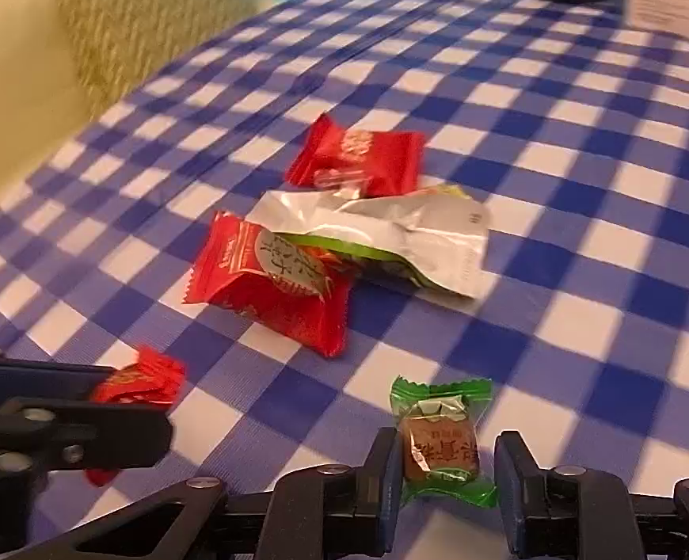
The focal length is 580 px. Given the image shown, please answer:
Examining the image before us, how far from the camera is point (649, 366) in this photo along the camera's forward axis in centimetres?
19.8

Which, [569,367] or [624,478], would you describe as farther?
[569,367]

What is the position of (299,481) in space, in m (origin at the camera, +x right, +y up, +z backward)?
(-0.008, -0.032, -0.092)

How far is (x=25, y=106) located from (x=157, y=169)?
0.981m

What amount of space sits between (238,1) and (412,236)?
1132 millimetres

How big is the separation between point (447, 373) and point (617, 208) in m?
0.126

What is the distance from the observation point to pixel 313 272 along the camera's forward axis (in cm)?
23.6

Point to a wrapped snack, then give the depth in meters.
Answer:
(137, 380), 0.168 meters

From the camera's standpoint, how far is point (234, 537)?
87 mm

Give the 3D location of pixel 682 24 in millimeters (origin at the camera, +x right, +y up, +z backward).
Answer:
(278, 225, -414)

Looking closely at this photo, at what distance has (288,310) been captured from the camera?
0.231m

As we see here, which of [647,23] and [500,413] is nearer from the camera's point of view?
[500,413]

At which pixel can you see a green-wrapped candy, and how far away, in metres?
(441, 442), 0.135 metres

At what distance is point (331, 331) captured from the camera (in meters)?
0.232

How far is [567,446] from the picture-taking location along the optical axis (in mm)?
183

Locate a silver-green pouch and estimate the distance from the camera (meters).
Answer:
(370, 238), 0.247 meters

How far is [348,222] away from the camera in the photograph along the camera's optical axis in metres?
0.255

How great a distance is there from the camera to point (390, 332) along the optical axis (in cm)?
23.5

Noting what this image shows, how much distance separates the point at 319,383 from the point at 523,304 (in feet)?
0.286

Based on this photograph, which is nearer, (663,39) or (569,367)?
(569,367)
